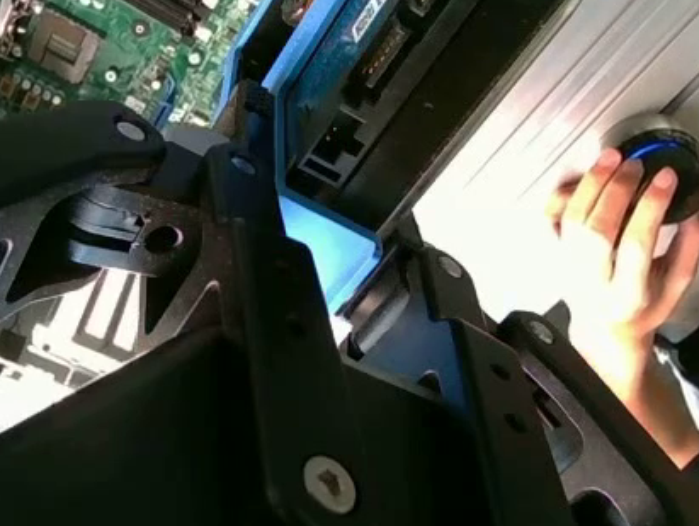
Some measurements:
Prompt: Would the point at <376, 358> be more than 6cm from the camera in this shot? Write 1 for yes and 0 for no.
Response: 1

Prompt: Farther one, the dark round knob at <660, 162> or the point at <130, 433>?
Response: The dark round knob at <660, 162>.

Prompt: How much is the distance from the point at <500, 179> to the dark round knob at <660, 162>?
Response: 10.3cm.

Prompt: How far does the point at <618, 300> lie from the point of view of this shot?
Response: 49.2cm.

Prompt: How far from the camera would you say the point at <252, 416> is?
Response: 6.9cm.

